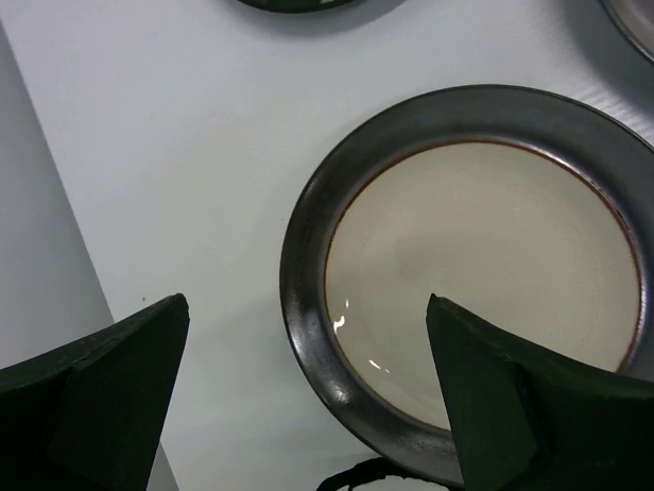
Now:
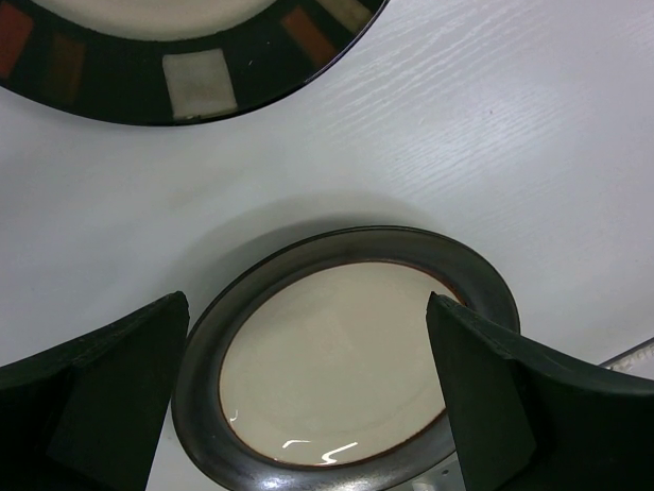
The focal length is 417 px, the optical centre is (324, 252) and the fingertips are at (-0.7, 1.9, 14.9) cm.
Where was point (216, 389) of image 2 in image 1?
[322, 284]
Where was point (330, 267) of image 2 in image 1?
[436, 146]
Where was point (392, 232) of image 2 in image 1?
[507, 97]
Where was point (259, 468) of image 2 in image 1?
[343, 378]
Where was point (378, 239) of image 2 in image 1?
[489, 108]
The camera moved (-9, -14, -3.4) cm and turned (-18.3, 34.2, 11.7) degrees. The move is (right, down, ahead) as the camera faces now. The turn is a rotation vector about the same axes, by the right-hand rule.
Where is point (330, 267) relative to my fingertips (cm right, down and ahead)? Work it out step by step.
In image 1: (436, 146)
Lens distortion: small
Without the rotation = (436, 146) rotated by (18.3, -34.2, -11.7) degrees = (130, -23)
Shift in y = -23 − 267 = -290 px
Pixels from centre = -23 − 252 = -275 px
Depth = (focal length × move down − pixels from centre × move ahead) / shift = (417 × (-14) − (-275) × (-3.4)) / (-290) = (-5838 − 935) / (-290) = -6773 / (-290) = 23.4 cm
Right of the camera = (x − centre x) × depth / focal length = (330 − 324) × 23.4 / 417 = 0.3 cm
Down from the camera = (y − centre y) × depth / focal length = (267 − 252) × 23.4 / 417 = 0.8 cm
From the fingertips = (right, down, depth) − fingertips = (0.3, 0.8, 23.4) − (-0.7, 1.9, 14.9) = (1.0, -1.1, 8.5) cm
Between the fingers? no
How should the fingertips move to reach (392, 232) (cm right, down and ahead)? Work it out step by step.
In image 1: (507, 97)
Lens distortion: small
Without the rotation = (507, 97) rotated by (18.3, -34.2, -11.7) degrees = (200, -83)
Shift in y = -83 − 232 = -315 px
Pixels from centre = -83 − 252 = -335 px
Depth = (focal length × move down − pixels from centre × move ahead) / shift = (417 × (-14) − (-335) × (-3.4)) / (-315) = (-5838 − 1139) / (-315) = -6977 / (-315) = 22.1 cm
Right of the camera = (x − centre x) × depth / focal length = (392 − 324) × 22.1 / 417 = 3.6 cm
Down from the camera = (y − centre y) × depth / focal length = (232 − 252) × 22.1 / 417 = -1.1 cm
From the fingertips = (right, down, depth) − fingertips = (3.6, -1.1, 22.1) − (-0.7, 1.9, 14.9) = (4.3, -3.0, 7.2) cm
Between the fingers? no
